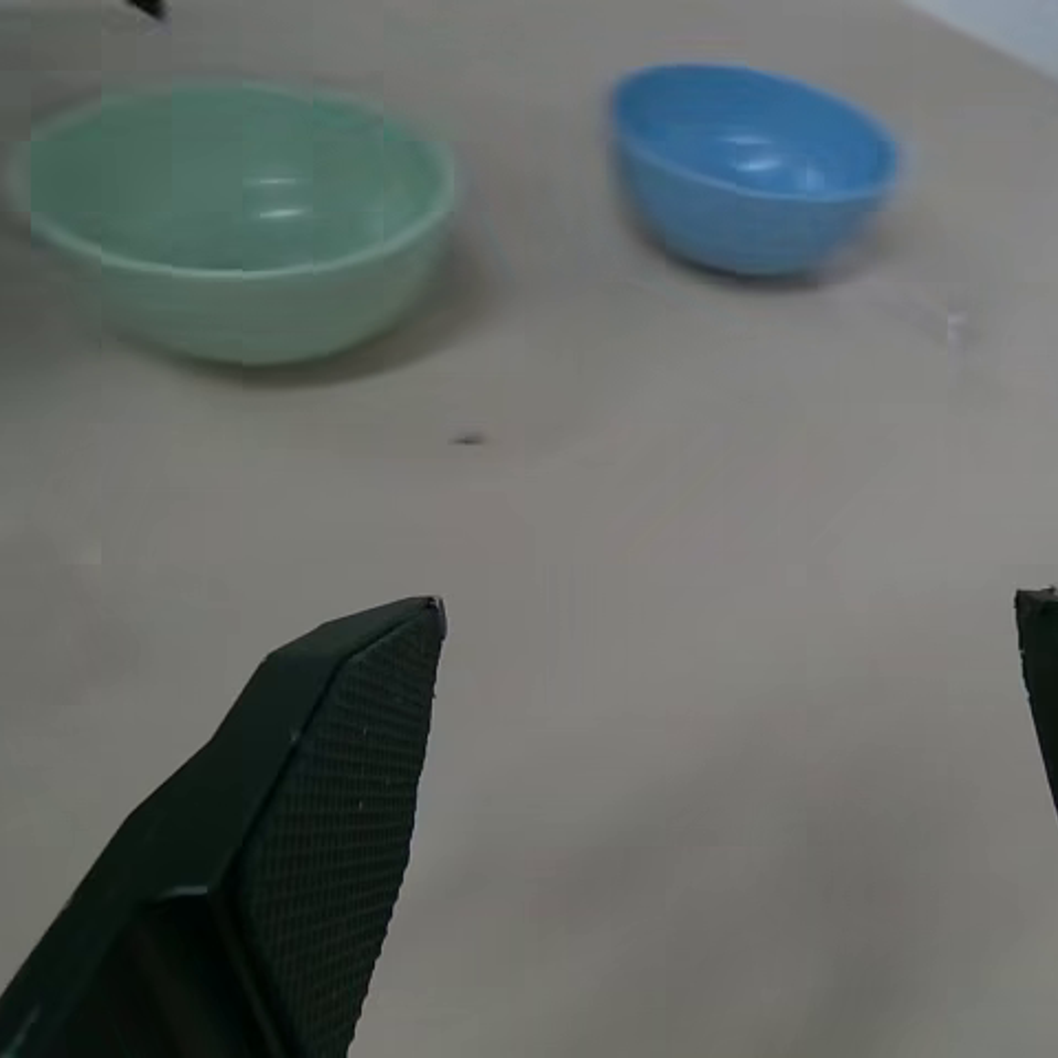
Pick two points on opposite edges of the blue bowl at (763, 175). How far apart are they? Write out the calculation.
True size ≈ 10.9 cm
Edges: (615, 141), (883, 204)
Size in the image = √((883 - 615)² + (204 - 141)²) = 275 px
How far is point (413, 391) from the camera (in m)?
0.292
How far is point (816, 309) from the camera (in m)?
0.375
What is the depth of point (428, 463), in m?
0.271
